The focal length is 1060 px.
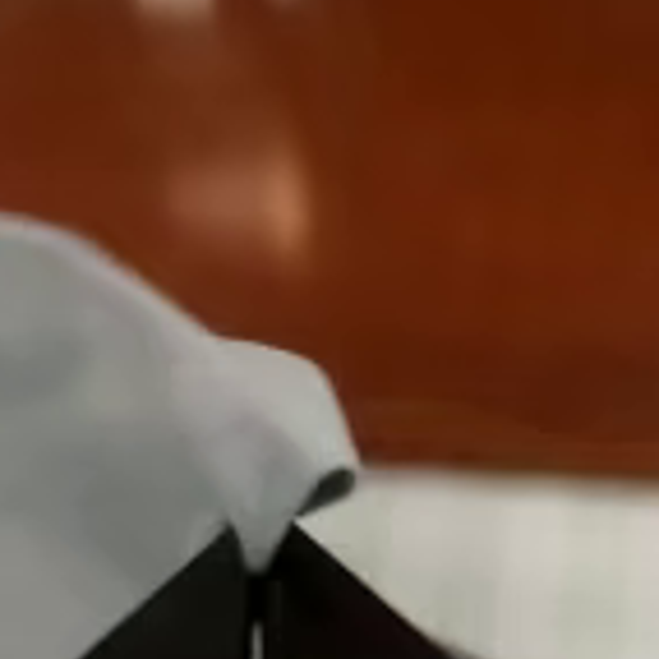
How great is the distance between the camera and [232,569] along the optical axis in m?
0.170

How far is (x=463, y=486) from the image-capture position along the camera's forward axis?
2.318 ft

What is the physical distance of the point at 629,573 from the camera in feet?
2.164

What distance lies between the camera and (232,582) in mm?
164

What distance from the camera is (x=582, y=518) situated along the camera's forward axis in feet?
2.239

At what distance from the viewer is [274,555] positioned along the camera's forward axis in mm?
178

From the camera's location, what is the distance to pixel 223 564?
172 millimetres

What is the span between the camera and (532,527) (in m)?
0.690

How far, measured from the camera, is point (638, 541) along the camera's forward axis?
667 millimetres
